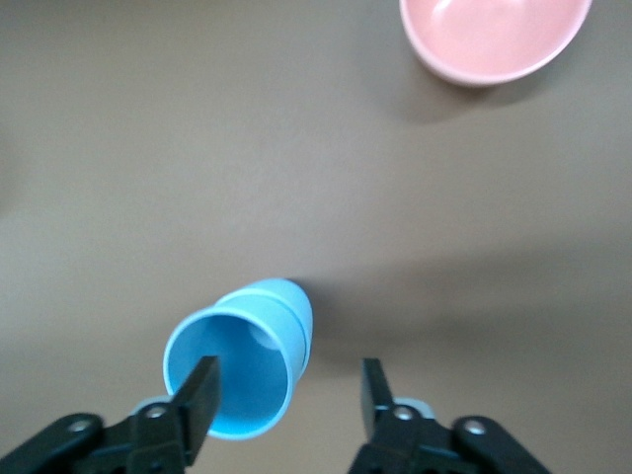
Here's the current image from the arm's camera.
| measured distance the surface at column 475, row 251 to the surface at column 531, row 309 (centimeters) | 7.3 |
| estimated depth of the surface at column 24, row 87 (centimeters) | 38.6 |
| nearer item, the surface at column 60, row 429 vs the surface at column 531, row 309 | surface at column 60, row 429 |
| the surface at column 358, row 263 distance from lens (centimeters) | 35.8 |
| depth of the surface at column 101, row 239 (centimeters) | 38.7 |
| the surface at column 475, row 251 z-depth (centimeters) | 34.5 |
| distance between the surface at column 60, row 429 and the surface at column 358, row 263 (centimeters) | 27.8 |
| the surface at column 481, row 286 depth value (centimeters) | 34.6 |
